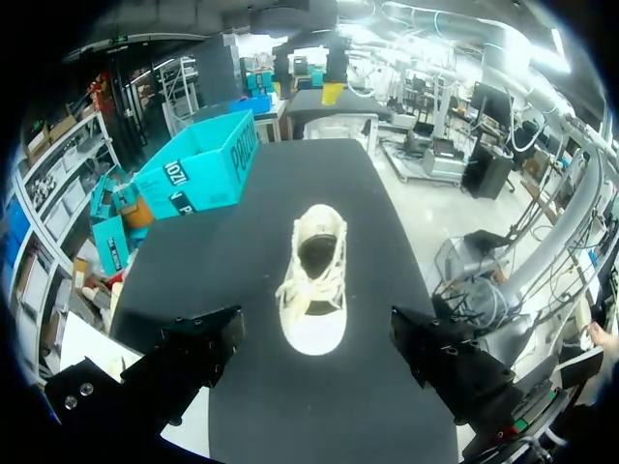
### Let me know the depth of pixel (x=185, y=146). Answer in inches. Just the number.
23.7

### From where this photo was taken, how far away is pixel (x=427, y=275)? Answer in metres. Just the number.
1.060

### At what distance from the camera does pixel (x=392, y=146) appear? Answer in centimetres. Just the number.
220.0

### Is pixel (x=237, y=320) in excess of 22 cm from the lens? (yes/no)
no

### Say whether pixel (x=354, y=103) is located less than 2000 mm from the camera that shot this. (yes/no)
yes

